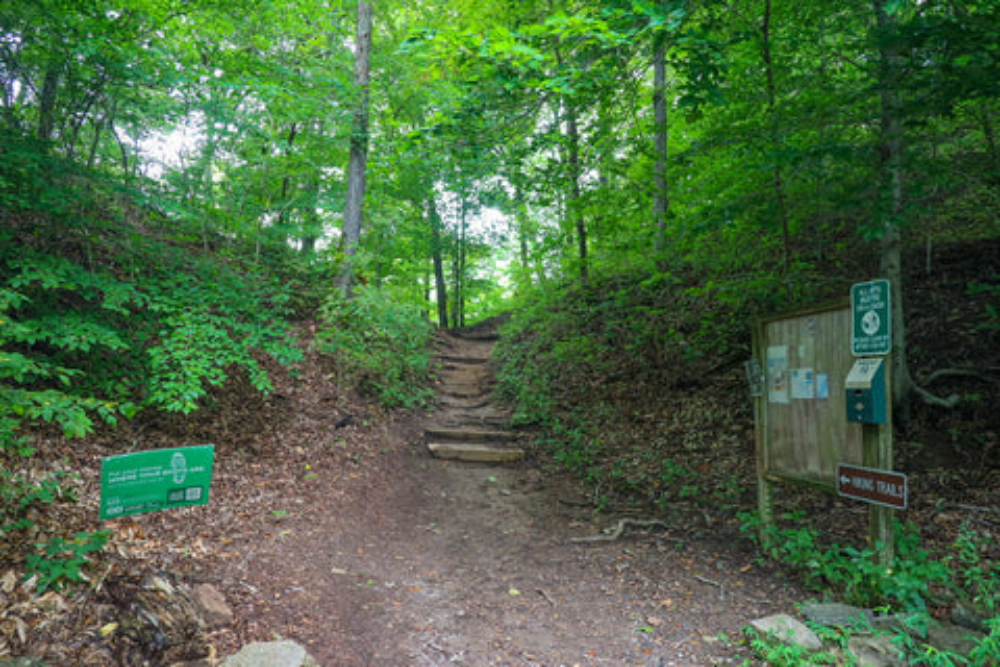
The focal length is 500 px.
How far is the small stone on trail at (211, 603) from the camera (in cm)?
325.4
